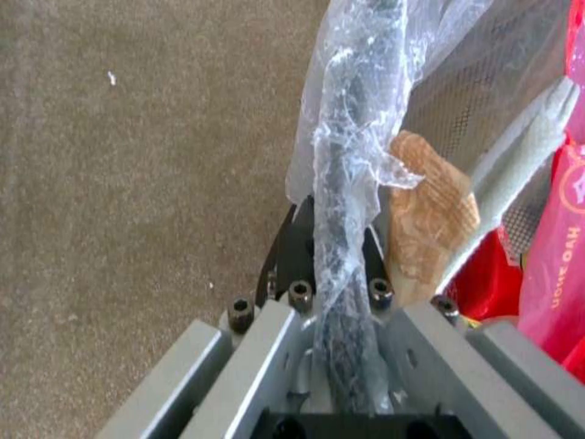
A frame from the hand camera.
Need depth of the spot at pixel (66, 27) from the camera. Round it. about 37 centimeters
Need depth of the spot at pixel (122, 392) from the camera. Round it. about 27 centimeters
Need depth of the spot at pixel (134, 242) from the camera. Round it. about 32 centimeters
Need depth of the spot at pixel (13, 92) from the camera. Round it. about 33 centimeters
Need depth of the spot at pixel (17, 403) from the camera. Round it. about 25 centimeters
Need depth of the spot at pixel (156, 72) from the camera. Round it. about 39 centimeters
